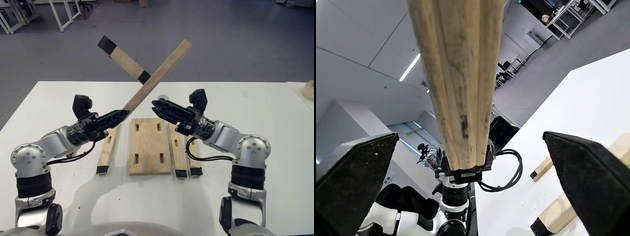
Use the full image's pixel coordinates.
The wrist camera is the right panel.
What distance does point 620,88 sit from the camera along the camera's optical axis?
1.197 ft

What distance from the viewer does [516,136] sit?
0.738 metres

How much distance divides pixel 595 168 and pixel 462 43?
84 mm

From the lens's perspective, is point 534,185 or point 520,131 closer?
point 534,185

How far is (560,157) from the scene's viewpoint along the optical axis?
0.256 ft

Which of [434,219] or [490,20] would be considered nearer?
[490,20]

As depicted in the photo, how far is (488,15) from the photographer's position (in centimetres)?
6.4

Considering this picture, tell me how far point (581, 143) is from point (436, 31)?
3.60 inches

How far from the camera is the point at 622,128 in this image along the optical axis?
29.1 cm

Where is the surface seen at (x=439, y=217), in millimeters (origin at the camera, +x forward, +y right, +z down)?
(359, -76, 218)

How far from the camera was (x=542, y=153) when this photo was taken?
45.7 centimetres

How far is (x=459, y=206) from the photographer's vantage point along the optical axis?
0.339 metres

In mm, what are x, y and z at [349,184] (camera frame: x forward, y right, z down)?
(58, -48, 22)

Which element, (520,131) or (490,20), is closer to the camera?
(490,20)

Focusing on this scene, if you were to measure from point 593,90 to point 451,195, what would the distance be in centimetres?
50.7

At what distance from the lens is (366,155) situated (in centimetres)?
6.9

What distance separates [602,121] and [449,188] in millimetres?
383

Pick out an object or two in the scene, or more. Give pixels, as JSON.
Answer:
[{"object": "leg", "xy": [460, 83]}]
